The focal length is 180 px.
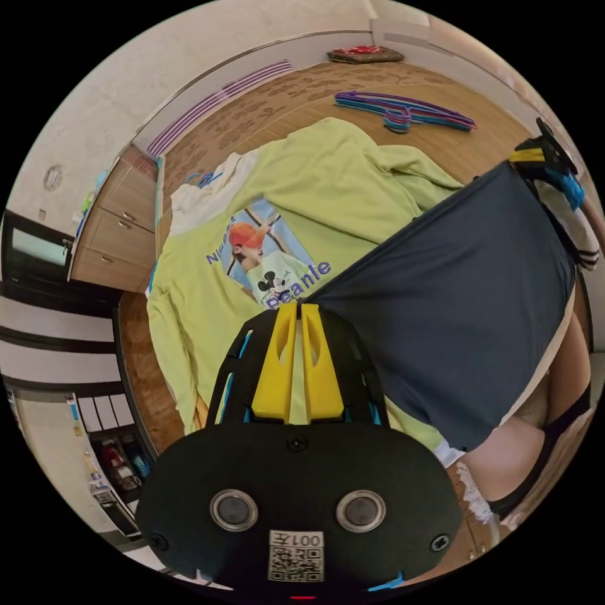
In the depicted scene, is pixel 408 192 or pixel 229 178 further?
pixel 229 178

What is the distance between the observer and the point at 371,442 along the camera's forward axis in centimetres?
4.5

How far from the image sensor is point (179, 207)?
1.132ft

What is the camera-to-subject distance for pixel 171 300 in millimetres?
317

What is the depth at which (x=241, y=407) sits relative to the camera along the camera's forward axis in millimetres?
60

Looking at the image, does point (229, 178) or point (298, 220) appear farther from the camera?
point (229, 178)

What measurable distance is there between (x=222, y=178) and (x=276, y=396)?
0.456m

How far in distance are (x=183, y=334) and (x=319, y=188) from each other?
353mm

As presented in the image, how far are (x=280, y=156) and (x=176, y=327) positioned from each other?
14.69 inches

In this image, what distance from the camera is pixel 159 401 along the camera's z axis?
1.133m

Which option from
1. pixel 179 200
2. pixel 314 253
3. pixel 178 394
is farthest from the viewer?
pixel 179 200

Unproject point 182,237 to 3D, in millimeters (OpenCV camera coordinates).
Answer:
(-291, -161, 338)

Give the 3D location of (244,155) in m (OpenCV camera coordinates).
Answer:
(-0.150, -0.363, 0.319)

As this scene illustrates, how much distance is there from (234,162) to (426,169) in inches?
16.34

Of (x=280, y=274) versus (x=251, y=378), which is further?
(x=280, y=274)

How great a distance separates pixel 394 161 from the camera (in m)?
0.216

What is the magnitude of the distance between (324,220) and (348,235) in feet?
0.119

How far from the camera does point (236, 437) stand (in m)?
0.046

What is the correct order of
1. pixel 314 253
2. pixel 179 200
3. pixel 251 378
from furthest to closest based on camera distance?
pixel 179 200 > pixel 314 253 > pixel 251 378

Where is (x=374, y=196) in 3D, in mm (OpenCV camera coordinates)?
(100, -159, 218)

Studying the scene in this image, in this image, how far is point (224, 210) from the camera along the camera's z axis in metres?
0.297

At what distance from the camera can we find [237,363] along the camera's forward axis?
78 millimetres

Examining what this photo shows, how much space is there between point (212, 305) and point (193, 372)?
0.138 metres
